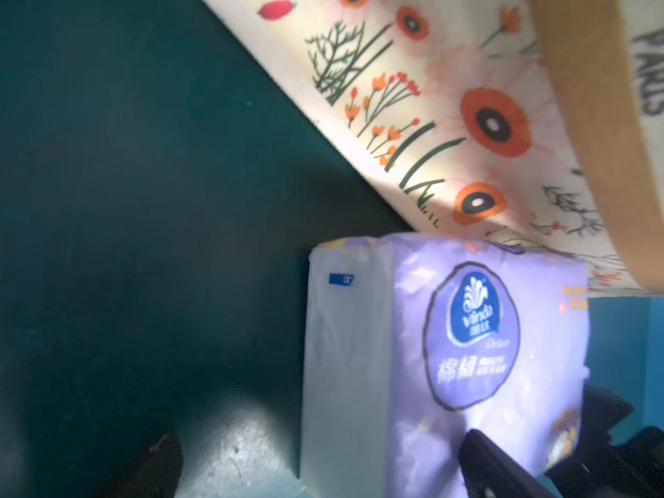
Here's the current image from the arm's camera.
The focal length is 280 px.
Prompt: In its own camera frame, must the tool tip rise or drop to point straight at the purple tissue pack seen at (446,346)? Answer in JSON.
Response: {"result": "up"}

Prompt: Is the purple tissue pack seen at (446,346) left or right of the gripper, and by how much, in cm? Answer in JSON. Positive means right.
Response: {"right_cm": 3.8}

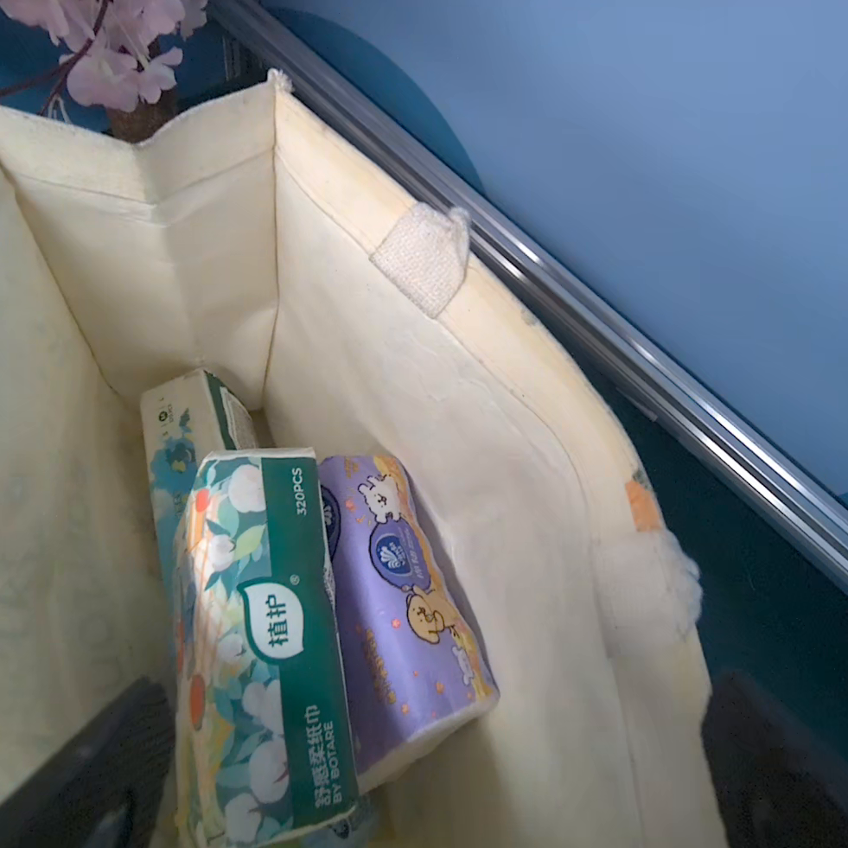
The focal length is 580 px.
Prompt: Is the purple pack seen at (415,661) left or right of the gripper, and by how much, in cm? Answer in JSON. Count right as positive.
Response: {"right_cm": -0.8}

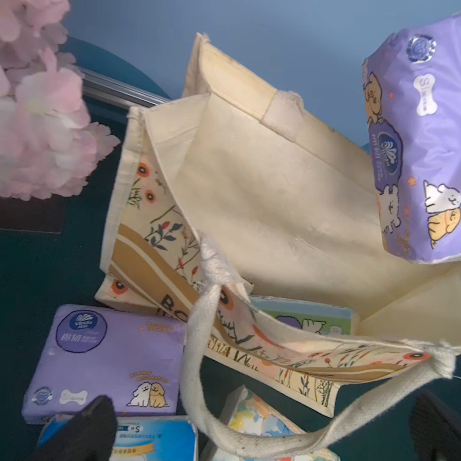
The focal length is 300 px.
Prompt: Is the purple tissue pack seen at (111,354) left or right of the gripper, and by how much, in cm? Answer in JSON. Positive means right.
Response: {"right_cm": -15.1}

